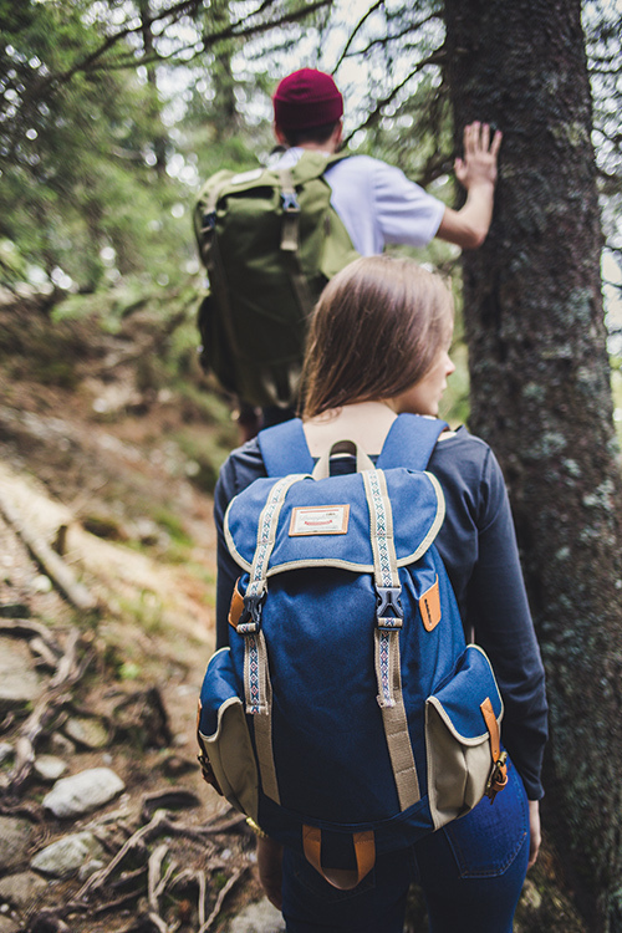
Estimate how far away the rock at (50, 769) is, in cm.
243.2
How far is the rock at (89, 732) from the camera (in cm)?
269.3
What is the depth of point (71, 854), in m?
2.076
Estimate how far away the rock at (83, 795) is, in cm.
235.5
